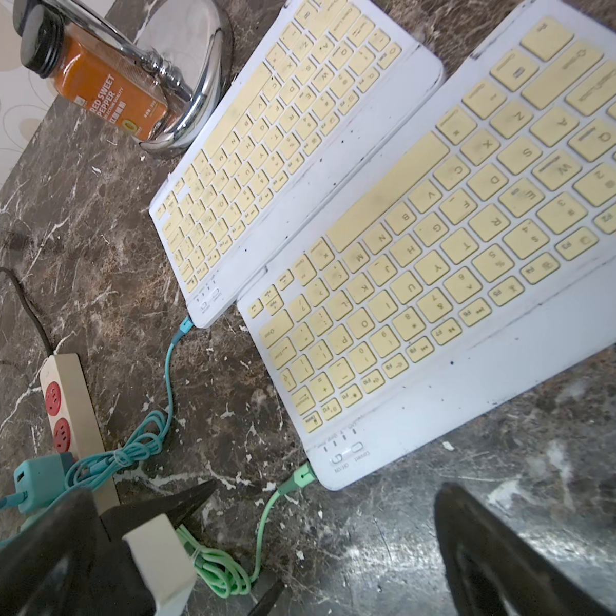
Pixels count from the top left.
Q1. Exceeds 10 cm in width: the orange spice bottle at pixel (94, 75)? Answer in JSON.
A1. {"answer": false}

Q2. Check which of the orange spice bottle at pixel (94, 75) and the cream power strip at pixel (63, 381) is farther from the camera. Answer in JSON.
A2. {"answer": "cream power strip"}

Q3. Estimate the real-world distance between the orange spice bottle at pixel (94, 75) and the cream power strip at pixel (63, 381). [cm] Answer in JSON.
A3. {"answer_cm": 30.4}

